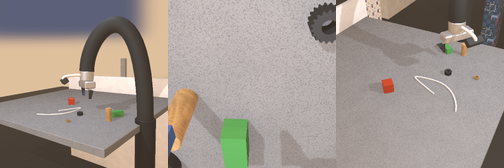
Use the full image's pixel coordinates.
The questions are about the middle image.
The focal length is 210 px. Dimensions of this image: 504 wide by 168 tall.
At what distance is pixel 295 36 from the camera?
0.633 feet

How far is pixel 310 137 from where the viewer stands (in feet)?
0.953

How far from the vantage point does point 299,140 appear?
11.65 inches

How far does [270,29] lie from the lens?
190 mm
